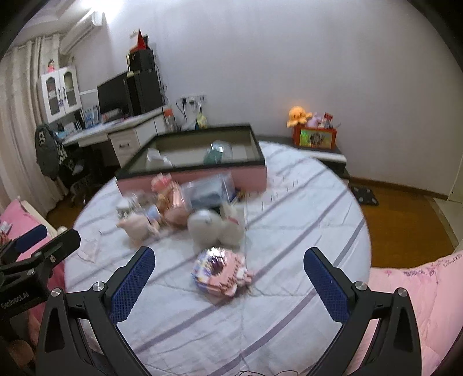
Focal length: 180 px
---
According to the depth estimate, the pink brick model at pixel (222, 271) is 7.0 in from the camera.
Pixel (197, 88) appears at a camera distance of 51.9 in.
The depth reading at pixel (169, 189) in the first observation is 10.9 in.
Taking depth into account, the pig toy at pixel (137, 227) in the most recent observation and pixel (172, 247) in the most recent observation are 2.3 in apart.
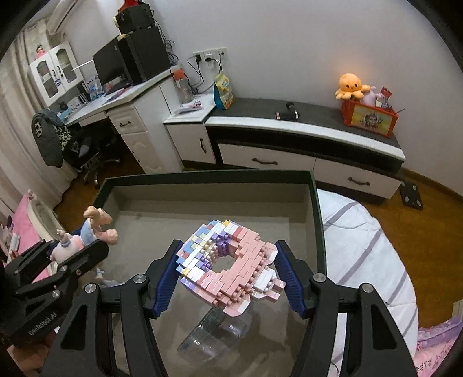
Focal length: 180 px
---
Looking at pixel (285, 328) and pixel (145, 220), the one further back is pixel (145, 220).
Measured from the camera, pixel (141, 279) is 2.8 in away.
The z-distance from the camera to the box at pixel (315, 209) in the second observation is 5.8 in.
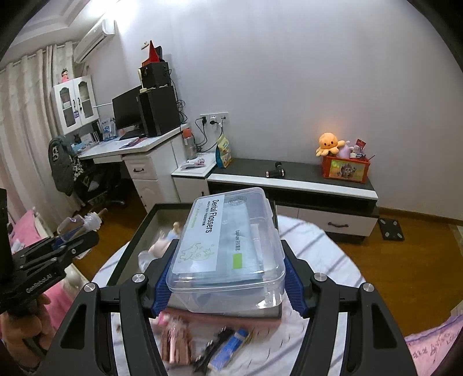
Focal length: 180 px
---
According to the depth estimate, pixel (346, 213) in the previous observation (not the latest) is 7.4 in from the camera.
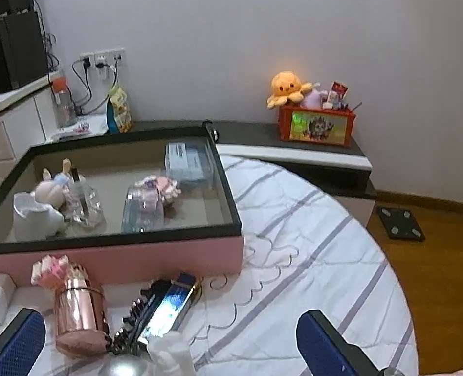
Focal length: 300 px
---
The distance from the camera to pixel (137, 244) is 9.4 in.
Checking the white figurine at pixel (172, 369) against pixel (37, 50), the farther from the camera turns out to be pixel (37, 50).
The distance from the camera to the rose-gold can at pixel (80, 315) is 7.2 in.
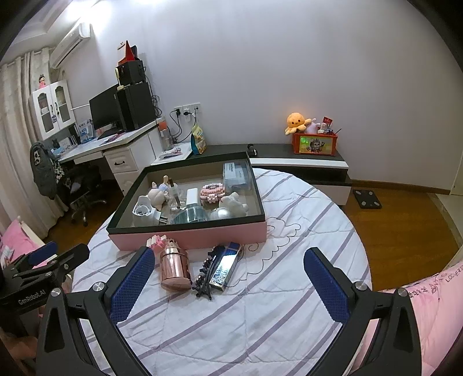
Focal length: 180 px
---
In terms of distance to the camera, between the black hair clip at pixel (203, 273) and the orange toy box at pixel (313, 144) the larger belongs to the orange toy box.
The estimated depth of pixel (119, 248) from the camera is 11.5 in.
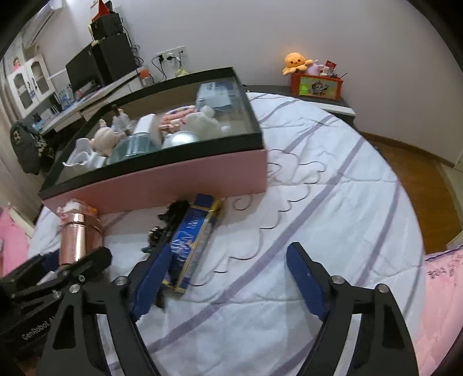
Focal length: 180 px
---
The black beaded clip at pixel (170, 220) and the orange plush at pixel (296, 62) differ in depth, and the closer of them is the black beaded clip.
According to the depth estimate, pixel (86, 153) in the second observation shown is 49.1 in from the camera.
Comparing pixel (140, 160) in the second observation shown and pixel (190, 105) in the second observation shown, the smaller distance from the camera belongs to pixel (190, 105) in the second observation shown.
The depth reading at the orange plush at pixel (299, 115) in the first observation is 44.3 in.
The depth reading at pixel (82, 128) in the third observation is 66.2 in.
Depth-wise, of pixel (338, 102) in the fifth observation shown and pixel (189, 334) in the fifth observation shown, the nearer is pixel (189, 334) in the fifth observation shown.
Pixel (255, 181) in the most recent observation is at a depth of 5.6 in.
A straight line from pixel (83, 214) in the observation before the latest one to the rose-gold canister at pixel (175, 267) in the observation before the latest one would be 78.4 in long.
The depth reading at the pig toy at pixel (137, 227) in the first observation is 8.9 in.
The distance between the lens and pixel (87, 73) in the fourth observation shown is 52.9 in.
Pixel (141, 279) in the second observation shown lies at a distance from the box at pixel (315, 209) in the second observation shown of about 5.7 in.
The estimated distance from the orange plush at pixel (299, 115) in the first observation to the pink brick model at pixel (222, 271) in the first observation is 50.6 in.
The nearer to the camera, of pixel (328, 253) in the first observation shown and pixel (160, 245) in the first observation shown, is pixel (328, 253) in the first observation shown.
